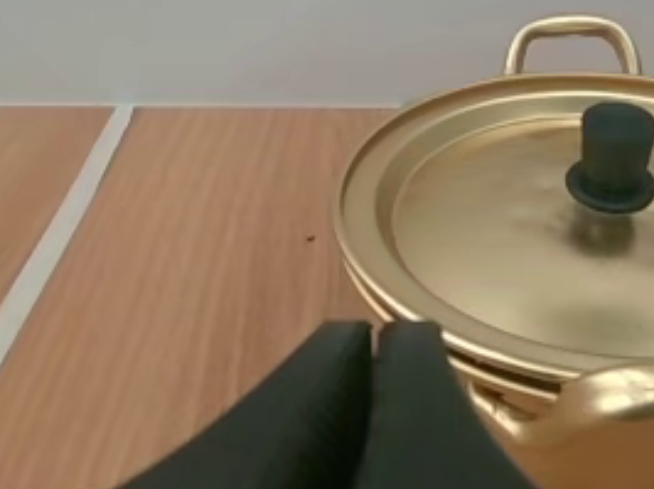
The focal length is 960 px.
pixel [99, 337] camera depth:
0.360 metres.
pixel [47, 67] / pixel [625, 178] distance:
0.331 metres.
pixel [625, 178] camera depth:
0.269 metres.
